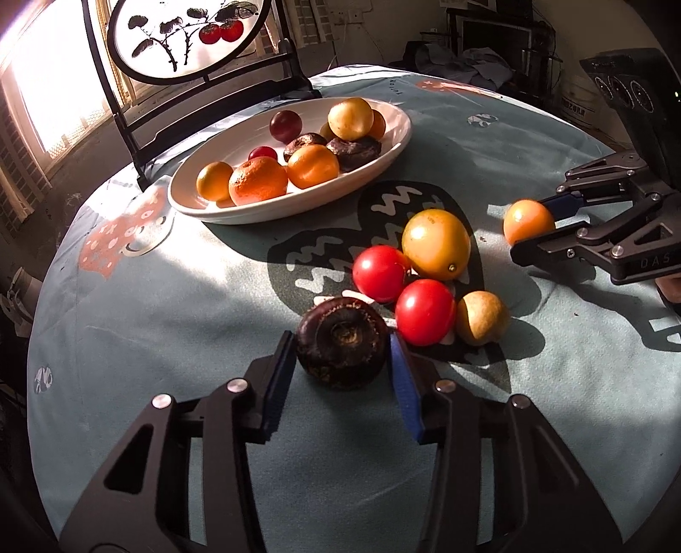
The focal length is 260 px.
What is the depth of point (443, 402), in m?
0.070
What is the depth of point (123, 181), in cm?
38.8
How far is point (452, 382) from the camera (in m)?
0.076
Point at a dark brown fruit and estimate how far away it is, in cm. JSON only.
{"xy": [341, 349], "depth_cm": 11.0}
